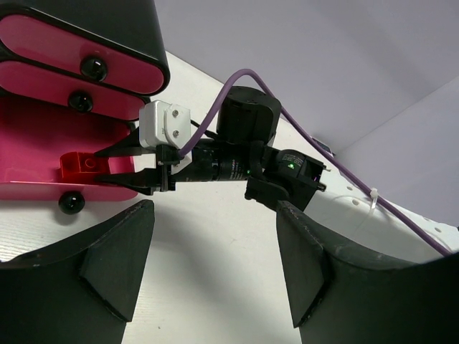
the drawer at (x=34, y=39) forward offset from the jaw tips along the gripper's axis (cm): 21
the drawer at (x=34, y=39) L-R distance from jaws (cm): left by 19
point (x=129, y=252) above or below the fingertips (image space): below
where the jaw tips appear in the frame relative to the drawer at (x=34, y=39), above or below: below
